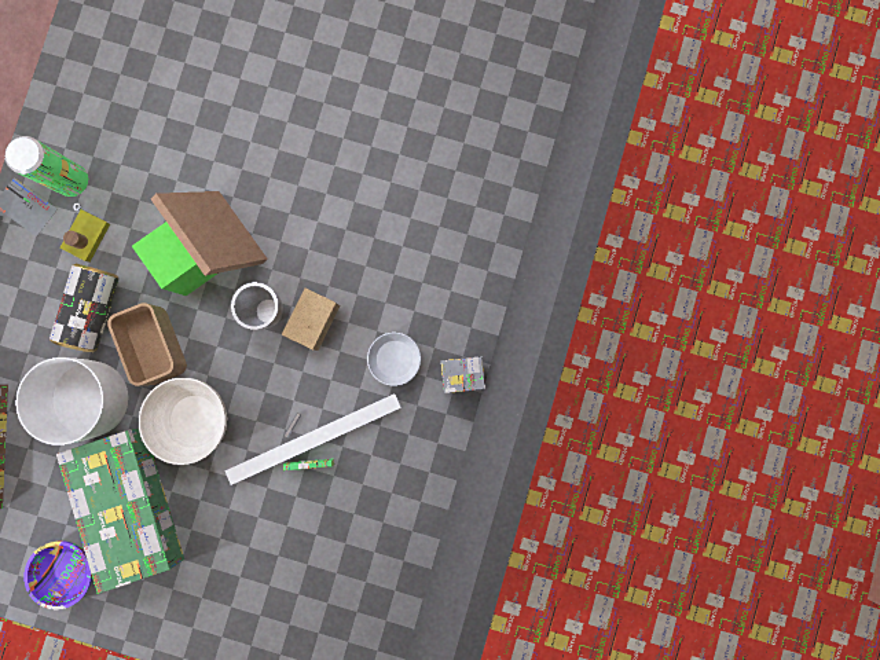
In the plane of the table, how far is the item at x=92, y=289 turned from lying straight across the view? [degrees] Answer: 75
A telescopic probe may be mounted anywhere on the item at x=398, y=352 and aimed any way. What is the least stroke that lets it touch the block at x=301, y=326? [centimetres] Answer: 7
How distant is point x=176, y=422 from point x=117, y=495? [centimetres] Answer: 13
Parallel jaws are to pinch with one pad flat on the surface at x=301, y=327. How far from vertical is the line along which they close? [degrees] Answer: 1
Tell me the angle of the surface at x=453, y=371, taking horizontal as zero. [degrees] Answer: 0
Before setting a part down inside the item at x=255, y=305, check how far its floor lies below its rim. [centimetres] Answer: 8
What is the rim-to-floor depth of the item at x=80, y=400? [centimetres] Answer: 9
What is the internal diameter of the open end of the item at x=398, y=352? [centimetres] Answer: 8
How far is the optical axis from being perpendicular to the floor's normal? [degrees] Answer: 86
